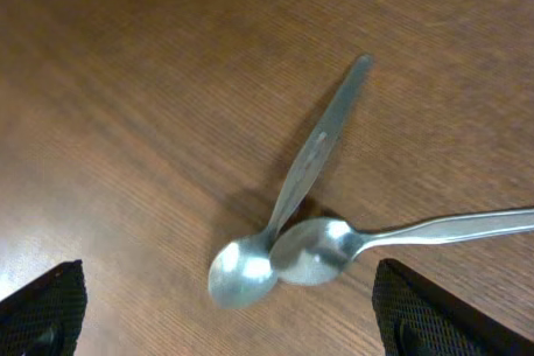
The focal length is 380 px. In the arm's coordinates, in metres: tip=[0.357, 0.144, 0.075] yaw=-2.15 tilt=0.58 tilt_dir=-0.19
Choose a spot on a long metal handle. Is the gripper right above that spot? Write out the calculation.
Long metal handle: pixel (309, 161)
Going straight down, the gripper lands at: (272, 233)
Error right in the image ≈ 0.017 m
Error up in the image ≈ 0.033 m
Image right, in the arm's axes = (cos(yaw), sin(yaw)) = (cos(-2.15), sin(-2.15)) = (-0.547, -0.837)
Image up, in the arm's axes = (-sin(yaw), cos(yaw)) = (0.837, -0.547)
Move = error right × image right + error up × image up = 0.017 × (-0.547, -0.837) + 0.033 × (0.837, -0.547) = (0.018, -0.032) m
New position = tip + move = (0.357, 0.144) + (0.018, -0.032) = (0.375, 0.112) m
Length of the move = √(0.018² + (-0.032)²) = 0.037 m
Lined up (within 0.02 m)? 0.037 ≥ 0.02, so no
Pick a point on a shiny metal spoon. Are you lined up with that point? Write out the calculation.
Shiny metal spoon: pixel (317, 249)
Going straight down, the gripper lands at: (272, 233)
Error right in the image ≈ 0.020 m
Error up in the image ≈ -0.006 m
Image right, in the arm's axes = (cos(yaw), sin(yaw)) = (cos(-2.15), sin(-2.15)) = (-0.547, -0.837)
Image up, in the arm's axes = (-sin(yaw), cos(yaw)) = (0.837, -0.547)
Move = error right × image right + error up × image up = 0.020 × (-0.547, -0.837) + (-0.006) × (0.837, -0.547) = (-0.016, -0.013) m
New position = tip + move = (0.357, 0.144) + (-0.016, -0.013) = (0.341, 0.131) m
Length of the move = √((-0.016)² + (-0.013)²) = 0.021 m
Lined up (within 0.02 m)? 0.021 ≥ 0.02, so no
